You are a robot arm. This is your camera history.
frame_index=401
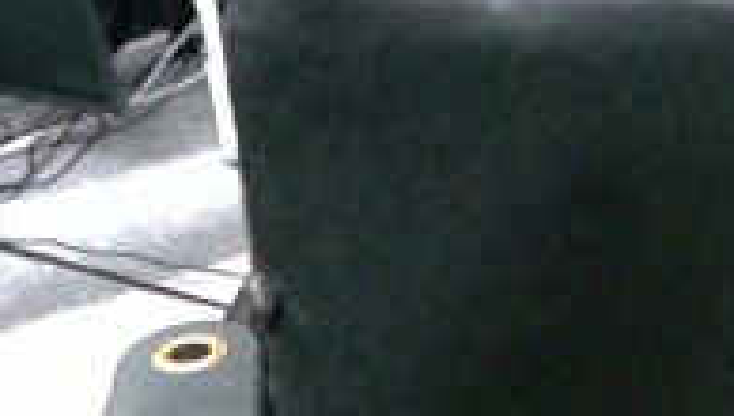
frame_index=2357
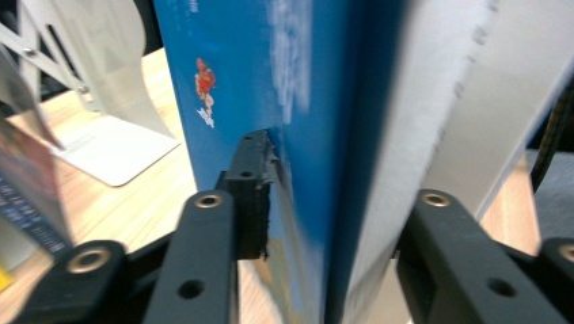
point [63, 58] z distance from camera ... 33 centimetres
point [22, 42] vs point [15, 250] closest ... Point [15, 250]
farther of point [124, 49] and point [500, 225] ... Point [124, 49]
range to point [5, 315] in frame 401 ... 141 centimetres
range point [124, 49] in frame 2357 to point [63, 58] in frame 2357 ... 10 centimetres
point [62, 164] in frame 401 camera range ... 174 centimetres
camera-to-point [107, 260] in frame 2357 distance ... 6 centimetres
